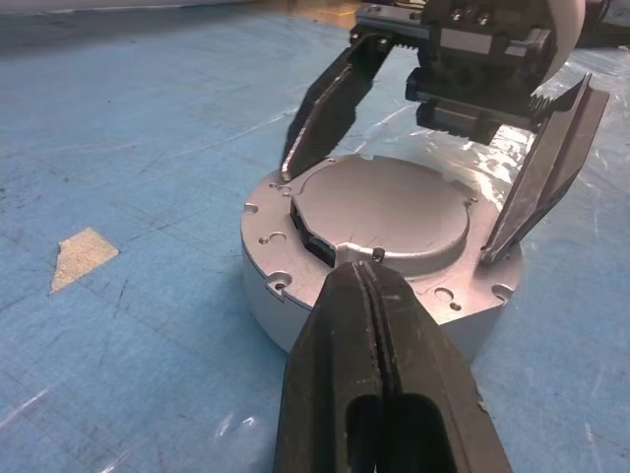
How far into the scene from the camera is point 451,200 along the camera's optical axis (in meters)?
0.131

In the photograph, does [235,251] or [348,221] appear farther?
[235,251]

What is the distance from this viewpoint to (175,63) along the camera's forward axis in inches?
15.22

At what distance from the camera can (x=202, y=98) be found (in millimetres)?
318

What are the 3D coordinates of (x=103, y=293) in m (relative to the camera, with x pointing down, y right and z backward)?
(0.019, -0.080, -0.147)

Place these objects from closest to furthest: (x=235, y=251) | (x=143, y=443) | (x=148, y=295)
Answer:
(x=143, y=443)
(x=148, y=295)
(x=235, y=251)

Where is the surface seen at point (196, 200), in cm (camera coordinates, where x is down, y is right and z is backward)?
(-2.1, -6.2, -20.0)

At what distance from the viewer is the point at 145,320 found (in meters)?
0.138

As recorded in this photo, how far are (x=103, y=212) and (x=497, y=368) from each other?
183 mm

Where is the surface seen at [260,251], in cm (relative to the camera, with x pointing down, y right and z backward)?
(0.3, -1.7, -12.0)

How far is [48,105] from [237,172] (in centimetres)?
16.9

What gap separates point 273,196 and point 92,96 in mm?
246

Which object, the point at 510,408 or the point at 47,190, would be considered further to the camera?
the point at 47,190

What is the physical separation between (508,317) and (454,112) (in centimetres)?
8.9

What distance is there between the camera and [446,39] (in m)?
0.147

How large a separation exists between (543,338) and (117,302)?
16.3 cm

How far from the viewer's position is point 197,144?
0.821ft

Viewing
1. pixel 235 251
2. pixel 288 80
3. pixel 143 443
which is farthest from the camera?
pixel 288 80

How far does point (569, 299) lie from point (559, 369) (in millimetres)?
43

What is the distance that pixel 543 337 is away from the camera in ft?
0.497

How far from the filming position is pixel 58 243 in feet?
0.544

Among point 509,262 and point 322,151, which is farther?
point 322,151

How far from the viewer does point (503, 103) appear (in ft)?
0.508
